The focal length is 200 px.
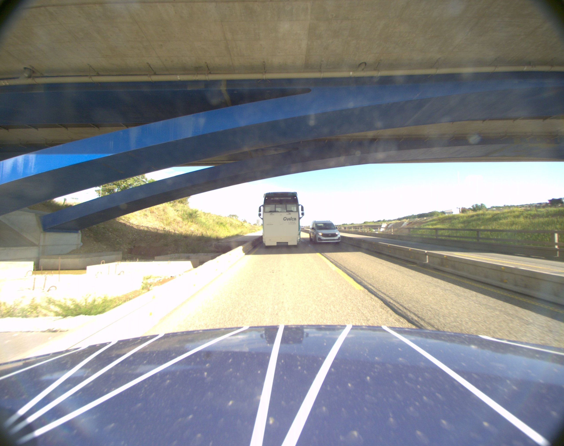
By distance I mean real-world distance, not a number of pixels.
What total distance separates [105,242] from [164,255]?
4.70 m

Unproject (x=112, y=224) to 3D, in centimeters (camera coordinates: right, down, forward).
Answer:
(-1626, 18, 1919)

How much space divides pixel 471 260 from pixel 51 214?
82.4 ft

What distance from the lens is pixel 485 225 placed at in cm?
4444

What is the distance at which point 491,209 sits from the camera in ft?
181

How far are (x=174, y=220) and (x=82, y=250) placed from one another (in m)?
10.8

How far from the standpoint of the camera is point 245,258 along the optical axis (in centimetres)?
999

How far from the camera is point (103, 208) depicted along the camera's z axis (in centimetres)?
1214

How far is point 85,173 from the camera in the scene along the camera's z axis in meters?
7.68

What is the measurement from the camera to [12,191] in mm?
7432

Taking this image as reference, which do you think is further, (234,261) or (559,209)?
(559,209)

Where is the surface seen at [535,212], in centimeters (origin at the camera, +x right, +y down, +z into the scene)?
(4898, -200, 3861)

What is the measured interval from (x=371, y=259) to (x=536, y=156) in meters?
15.8

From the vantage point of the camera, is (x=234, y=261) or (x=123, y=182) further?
(x=123, y=182)

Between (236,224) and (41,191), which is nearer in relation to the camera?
(41,191)

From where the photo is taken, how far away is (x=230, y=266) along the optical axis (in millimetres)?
7703

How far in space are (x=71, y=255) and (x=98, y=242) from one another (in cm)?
300

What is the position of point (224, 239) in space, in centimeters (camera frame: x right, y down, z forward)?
(-605, 177, 2106)

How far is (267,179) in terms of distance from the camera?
14.1 meters

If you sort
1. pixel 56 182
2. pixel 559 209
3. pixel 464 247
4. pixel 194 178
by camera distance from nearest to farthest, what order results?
1. pixel 56 182
2. pixel 194 178
3. pixel 464 247
4. pixel 559 209

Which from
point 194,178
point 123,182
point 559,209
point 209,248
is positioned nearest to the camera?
point 123,182

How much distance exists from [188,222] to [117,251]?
31.3 feet

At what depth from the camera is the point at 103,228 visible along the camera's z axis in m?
18.2
